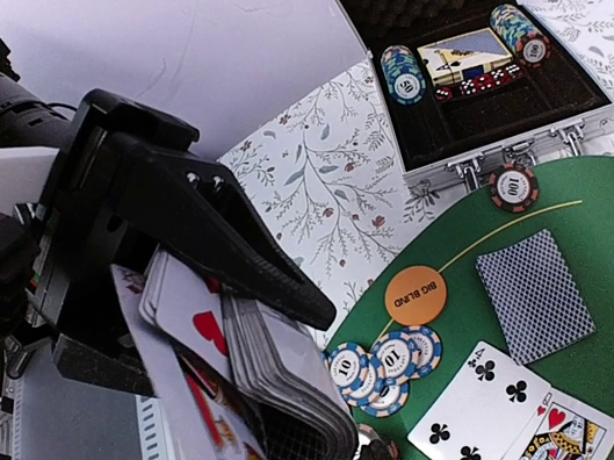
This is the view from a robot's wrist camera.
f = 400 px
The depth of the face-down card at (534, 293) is 244 mm.
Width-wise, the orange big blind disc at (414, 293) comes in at 48 mm.
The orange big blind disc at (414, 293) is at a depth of 292 mm.
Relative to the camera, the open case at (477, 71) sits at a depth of 347 mm.
